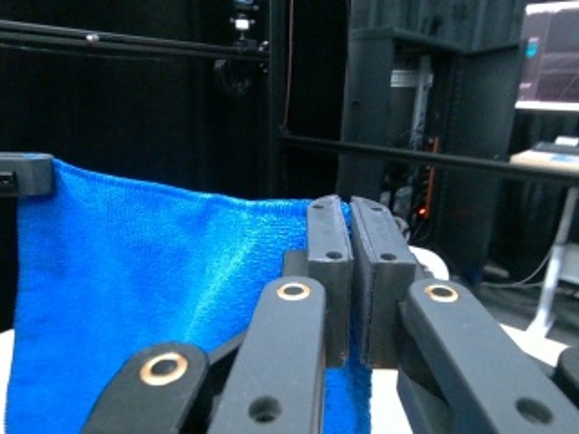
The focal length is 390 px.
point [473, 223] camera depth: 1.63 m
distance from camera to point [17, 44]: 1.01 m
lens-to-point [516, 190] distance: 1.80 m
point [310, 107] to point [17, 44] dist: 0.96 m
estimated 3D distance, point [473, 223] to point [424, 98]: 0.72 m
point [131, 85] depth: 1.28 m
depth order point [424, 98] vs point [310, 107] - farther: point [424, 98]
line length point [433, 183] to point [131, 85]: 1.49 m
